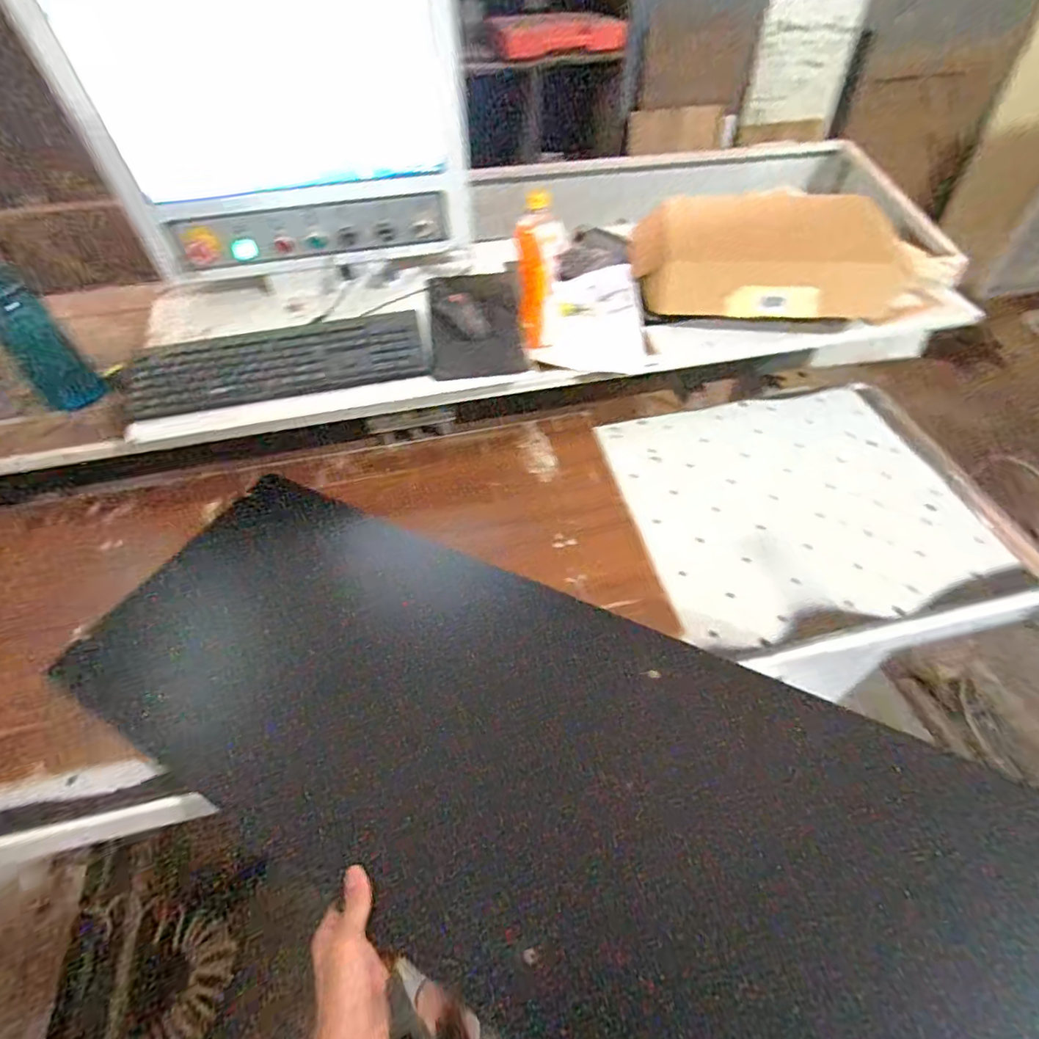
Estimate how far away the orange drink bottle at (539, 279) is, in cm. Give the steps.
Edge pixels: (535, 188), (544, 345)
True size ≈ 24.2 cm
Size in pixels = √((544 − 535)² + (345 − 188)²) = 157 px
Focal length ≈ 560 px
Distance from the camera = focal length × true size / size in pixels = 560 × 24.2 / 157 = 86.3 cm
